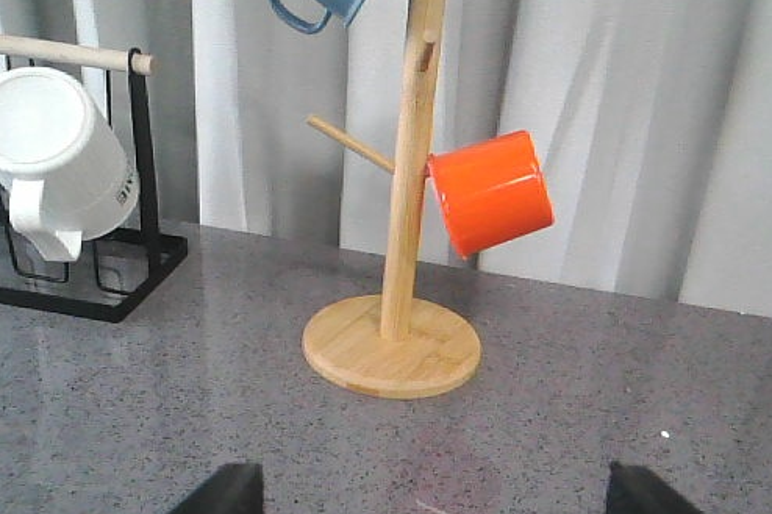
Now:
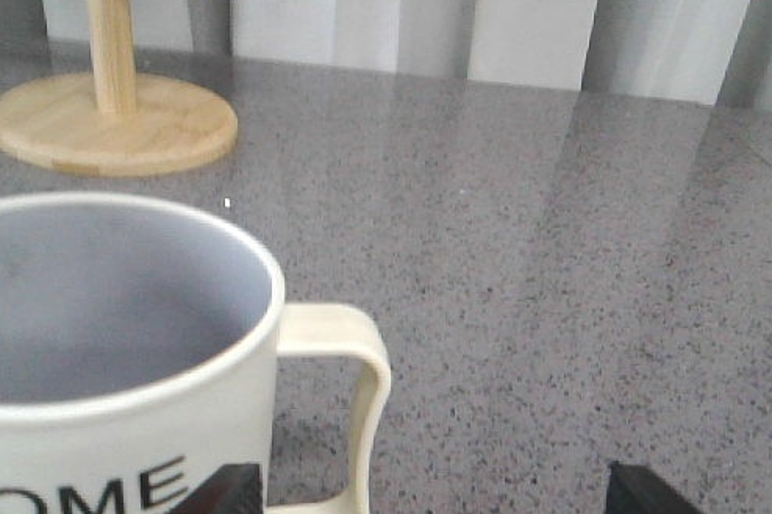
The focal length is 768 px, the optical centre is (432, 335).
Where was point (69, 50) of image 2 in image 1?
[354, 261]
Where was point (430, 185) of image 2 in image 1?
[637, 424]
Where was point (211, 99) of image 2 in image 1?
[462, 325]
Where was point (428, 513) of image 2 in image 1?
out of view
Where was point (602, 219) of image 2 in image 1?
out of view
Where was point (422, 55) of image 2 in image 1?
[639, 279]
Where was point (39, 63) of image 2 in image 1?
[335, 274]
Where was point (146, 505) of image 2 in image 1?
out of view
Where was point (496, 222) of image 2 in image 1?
[693, 472]
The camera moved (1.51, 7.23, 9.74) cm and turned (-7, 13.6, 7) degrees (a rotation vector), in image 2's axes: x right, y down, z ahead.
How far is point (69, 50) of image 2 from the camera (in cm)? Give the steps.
Match in image 1: (354, 261)
Lens distortion: small
Corrected for the turn = (354, 261) rotated by (7, -13.6, -7) degrees = (143, 180)
Parallax in y = 180 − 50 = 130 px
Pixels from centre = 180 − 335 = -155 px
Depth = (focal length × move down − pixels from centre × move ahead) ÷ parallax = (768 × 7.23 − (-155) × 9.74) ÷ 130 = (5552.64 − (-1509.7)) ÷ 130 = 7062.34 ÷ 130 = 54.3 cm
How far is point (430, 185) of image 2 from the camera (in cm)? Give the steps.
Match in image 1: (637, 424)
Lens distortion: small
Corrected for the turn = (637, 424) rotated by (7, -13.6, -7) degrees = (453, 314)
Parallax in y = 314 − 185 = 129 px
Pixels from centre = 314 − 335 = -21 px
Depth = (focal length × move down − pixels from centre × move ahead) ÷ parallax = (768 × 7.23 − (-21) × 9.74) ÷ 129 = (5552.64 − (-204.54)) ÷ 129 = 5757.18 ÷ 129 = 44.6 cm
